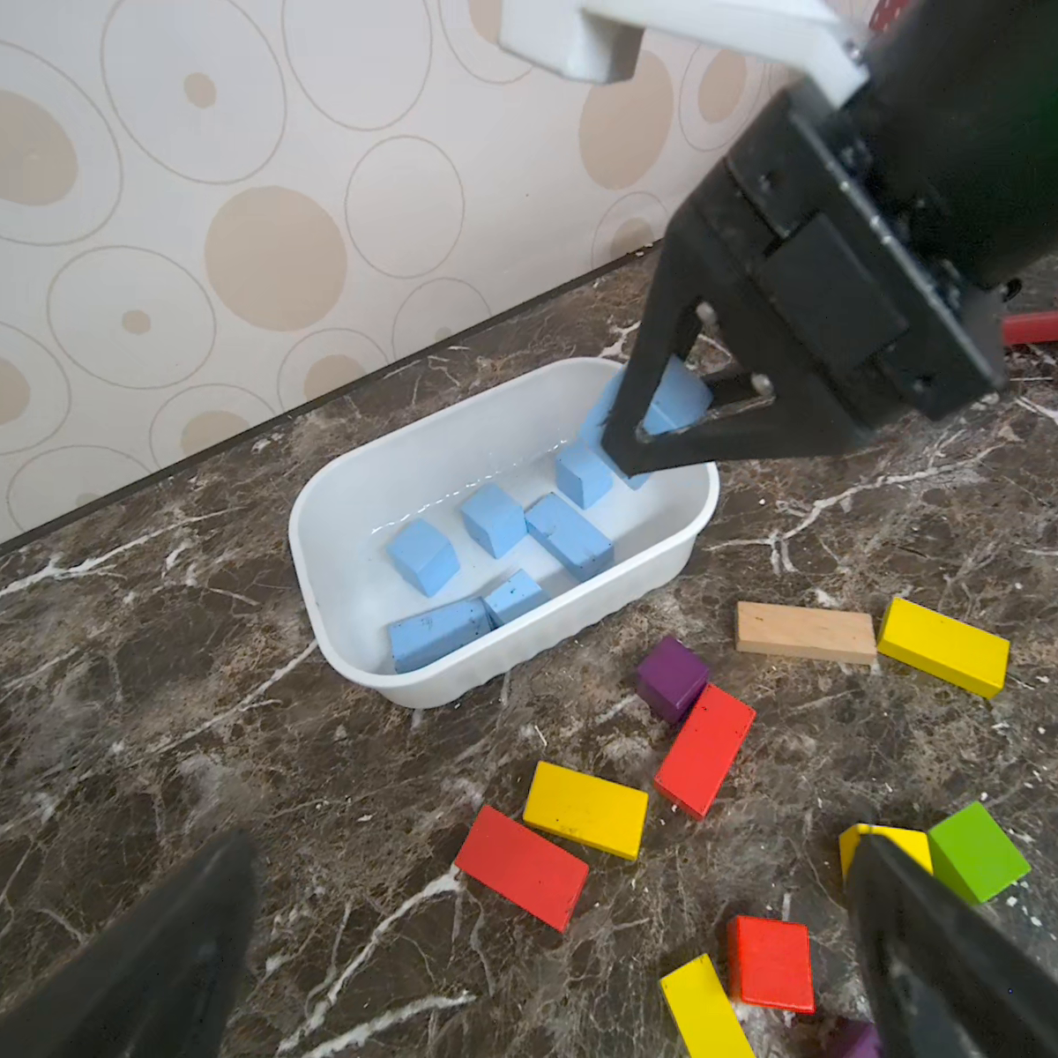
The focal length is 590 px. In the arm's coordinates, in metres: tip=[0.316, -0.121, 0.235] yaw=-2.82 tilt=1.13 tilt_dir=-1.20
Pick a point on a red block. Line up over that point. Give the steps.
Red block: pixel (523, 865)
Going straight down, the gripper lands at: (605, 959)
Offset right in the picture ≈ -0.038 m
Offset up in the picture ≈ 0.036 m
Picture right, in the arm's axes = (cos(yaw), sin(yaw)) = (cos(-2.82), sin(-2.82)) = (-0.949, -0.316)
Picture up, in the arm's axes = (-sin(yaw), cos(yaw)) = (0.316, -0.949)
Move = offset right · picture right + offset up · picture up = -0.038 · (-0.949, -0.316) + 0.036 · (0.316, -0.949) = (0.047, -0.022) m
New position = tip + move = (0.316, -0.121) + (0.047, -0.022) = (0.363, -0.143) m
Distance to move = √(0.047² + (-0.022)²) = 0.052 m
Lined up before moving (within 0.02 m)? 0.052 ≥ 0.02, so no
